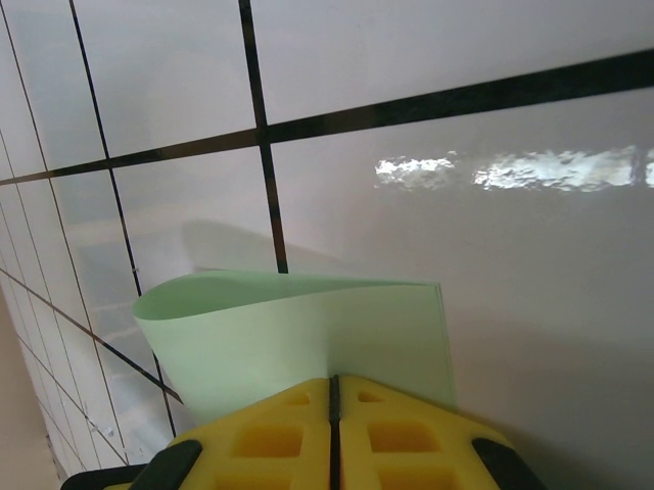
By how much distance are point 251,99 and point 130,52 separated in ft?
0.204

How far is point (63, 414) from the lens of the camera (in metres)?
0.441

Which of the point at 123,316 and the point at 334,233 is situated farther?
the point at 123,316

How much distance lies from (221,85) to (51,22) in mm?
123

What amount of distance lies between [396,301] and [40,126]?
23.0 centimetres

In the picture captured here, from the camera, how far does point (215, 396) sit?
117 mm

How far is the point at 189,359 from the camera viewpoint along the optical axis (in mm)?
115

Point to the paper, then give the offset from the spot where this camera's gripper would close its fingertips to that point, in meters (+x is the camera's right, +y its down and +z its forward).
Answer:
(296, 321), offset (-0.009, -0.018, -0.001)

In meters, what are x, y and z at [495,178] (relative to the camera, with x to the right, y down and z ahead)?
(0.024, -0.010, 0.058)

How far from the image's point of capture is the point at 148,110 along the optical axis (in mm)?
125

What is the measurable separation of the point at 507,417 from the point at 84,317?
265 mm

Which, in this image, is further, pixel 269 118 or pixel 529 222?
pixel 269 118

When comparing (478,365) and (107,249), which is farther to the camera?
(107,249)

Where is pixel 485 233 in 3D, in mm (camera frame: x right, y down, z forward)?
(24, -2, 61)

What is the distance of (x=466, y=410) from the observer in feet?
0.236

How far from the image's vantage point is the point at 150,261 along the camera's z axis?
0.155 m

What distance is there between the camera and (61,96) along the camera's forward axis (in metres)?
0.178

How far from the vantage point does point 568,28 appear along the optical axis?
0.156ft
